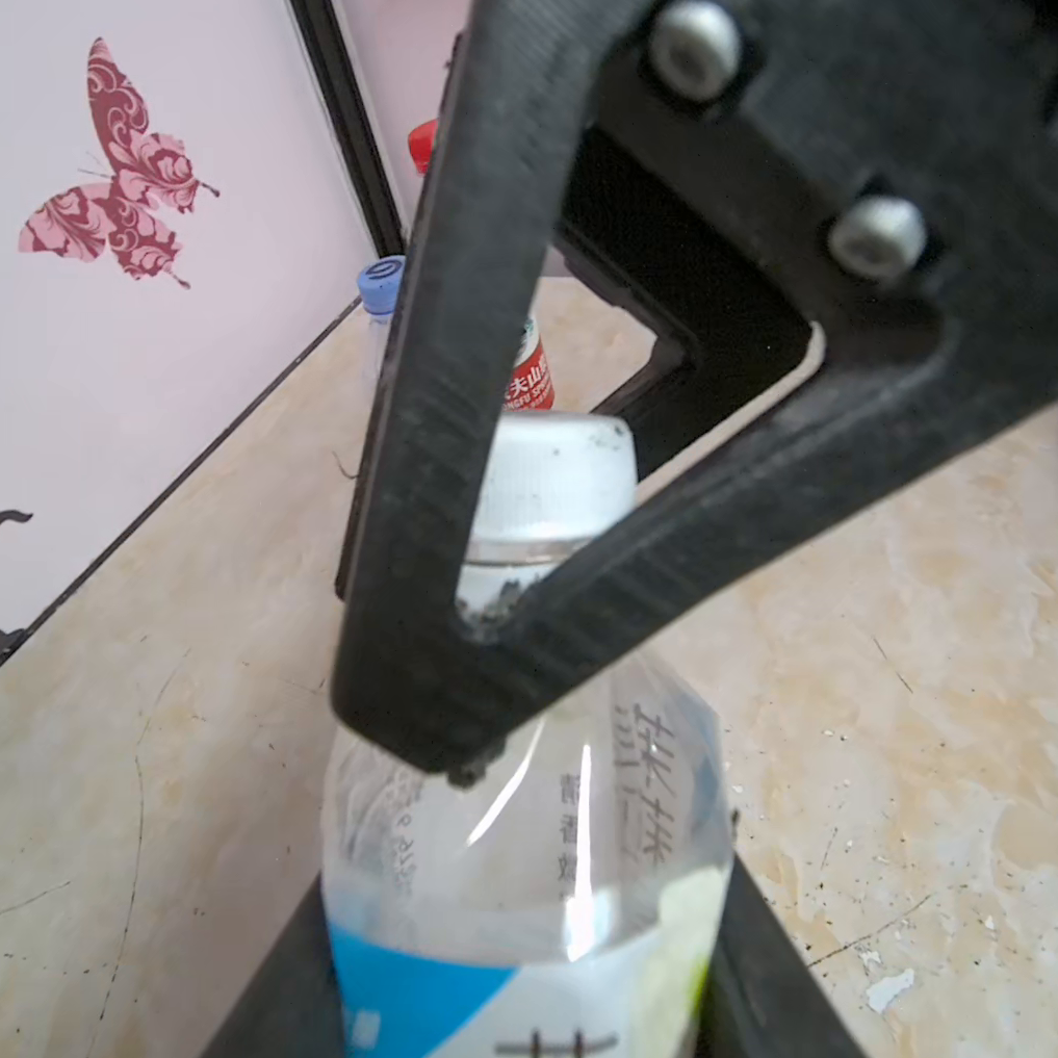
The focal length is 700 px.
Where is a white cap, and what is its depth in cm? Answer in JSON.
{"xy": [558, 492], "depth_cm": 7.3}
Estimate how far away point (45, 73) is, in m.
0.53
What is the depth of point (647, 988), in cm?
6.9
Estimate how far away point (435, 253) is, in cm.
5.6
